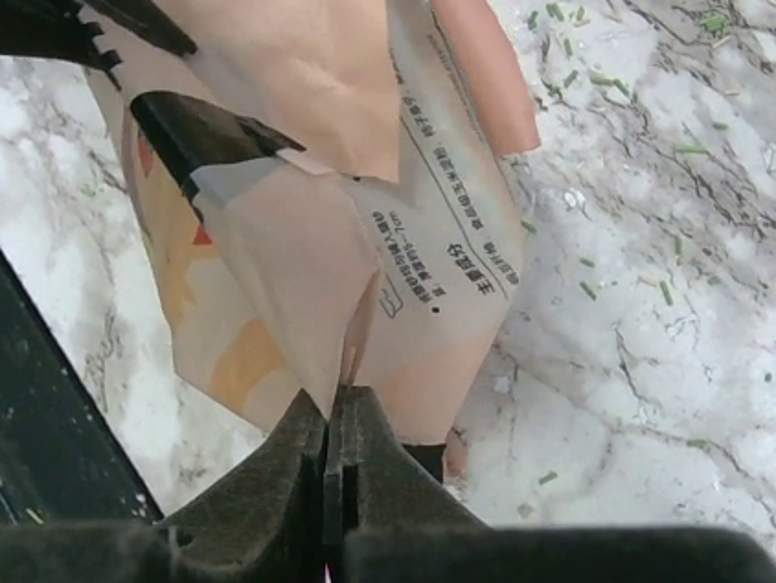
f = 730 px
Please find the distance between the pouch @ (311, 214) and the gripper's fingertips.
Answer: 0.039 meters
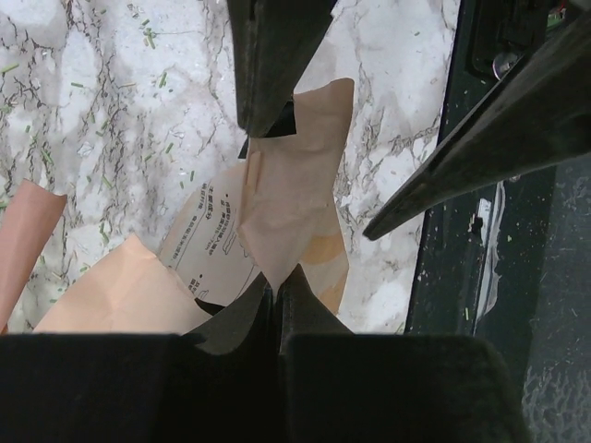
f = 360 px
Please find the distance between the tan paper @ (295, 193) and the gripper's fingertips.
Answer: 0.040 meters
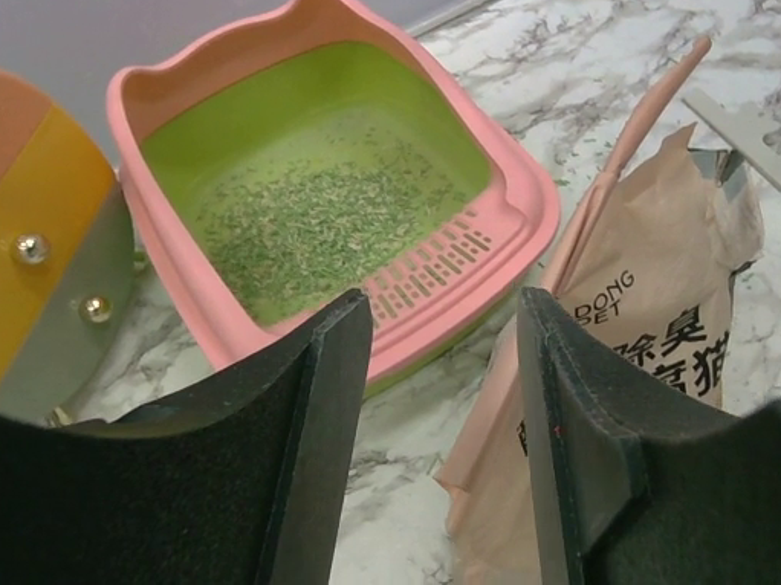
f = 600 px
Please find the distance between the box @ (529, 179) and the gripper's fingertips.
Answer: 0.309 meters
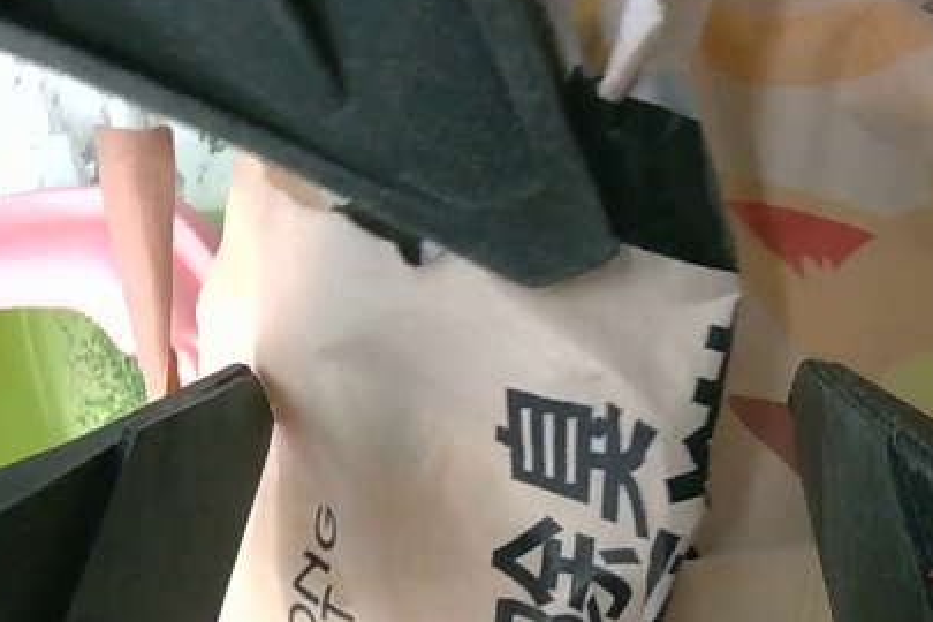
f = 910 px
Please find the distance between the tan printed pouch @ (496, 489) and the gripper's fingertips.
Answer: 0.031 meters
